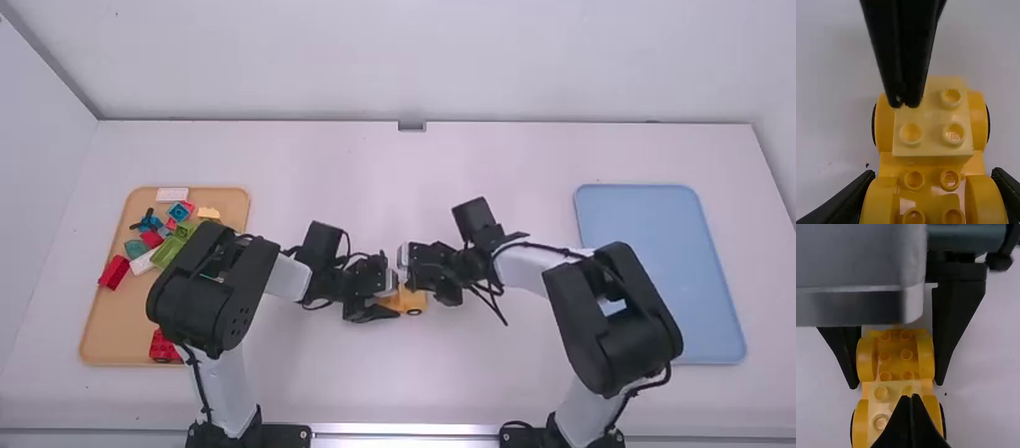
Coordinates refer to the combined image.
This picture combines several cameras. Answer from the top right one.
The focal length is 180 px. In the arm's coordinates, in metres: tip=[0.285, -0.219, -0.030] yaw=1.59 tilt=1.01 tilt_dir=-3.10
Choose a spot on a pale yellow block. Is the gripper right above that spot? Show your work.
Pale yellow block: at (932, 135)
Going straight down, the gripper lands at: (933, 179)
Gap right in the image ≈ 0.001 m
Gap up in the image ≈ 0.011 m
Image right, in the arm's axes = (cos(yaw), sin(yaw)) = (cos(1.59), sin(1.59)) = (-0.019, 1.000)
Image up, in the arm's axes = (-sin(yaw), cos(yaw)) = (-1.000, -0.019)
Move = gap right * image right + gap up * image up = 0.001 * (-0.019, 1.000) + 0.011 * (-1.000, -0.019) = (-0.011, 0.001) m
Goal = tip + move = (0.285, -0.219) + (-0.011, 0.001) = (0.274, -0.218) m
Distance to move = sqrt((-0.011)^2 + 0.001^2) = 0.011 m
Lined up (within 0.02 m)? 0.011 < 0.02, so yes
